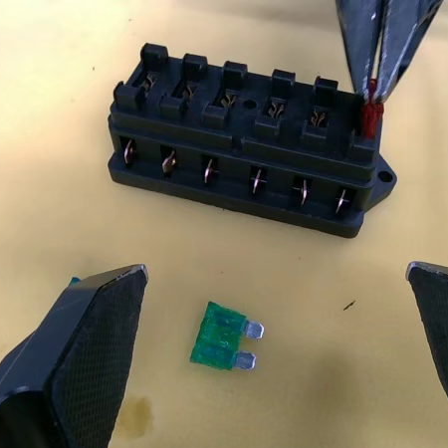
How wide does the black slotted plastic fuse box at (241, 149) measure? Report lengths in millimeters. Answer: 50 millimeters.
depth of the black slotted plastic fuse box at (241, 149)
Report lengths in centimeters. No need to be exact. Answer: 13 centimeters.
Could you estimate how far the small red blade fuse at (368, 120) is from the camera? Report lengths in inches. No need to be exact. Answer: 5 inches.
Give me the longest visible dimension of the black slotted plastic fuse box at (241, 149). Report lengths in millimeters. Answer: 102 millimeters.
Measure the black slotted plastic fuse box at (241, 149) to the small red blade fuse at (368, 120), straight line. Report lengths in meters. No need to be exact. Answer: 0.04 meters.
